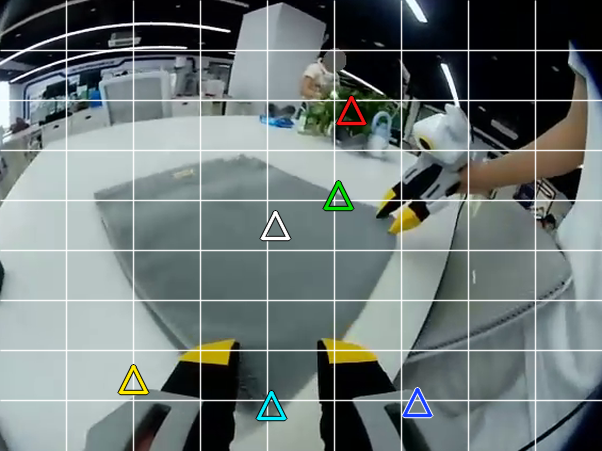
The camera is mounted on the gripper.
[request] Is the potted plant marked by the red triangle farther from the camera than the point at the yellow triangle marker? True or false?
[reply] true
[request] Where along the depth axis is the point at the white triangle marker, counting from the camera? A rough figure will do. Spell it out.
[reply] twenty-eight centimetres
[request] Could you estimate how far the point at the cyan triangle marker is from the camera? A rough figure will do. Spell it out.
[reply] eleven centimetres
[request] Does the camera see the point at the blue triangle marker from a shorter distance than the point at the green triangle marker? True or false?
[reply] true
